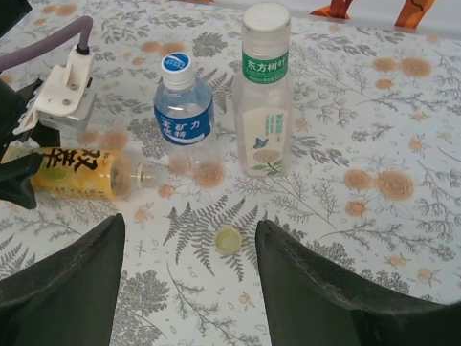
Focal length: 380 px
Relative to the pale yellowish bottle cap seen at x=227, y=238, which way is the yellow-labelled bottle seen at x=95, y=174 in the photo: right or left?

left

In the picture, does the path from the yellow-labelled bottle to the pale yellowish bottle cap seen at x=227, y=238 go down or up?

down

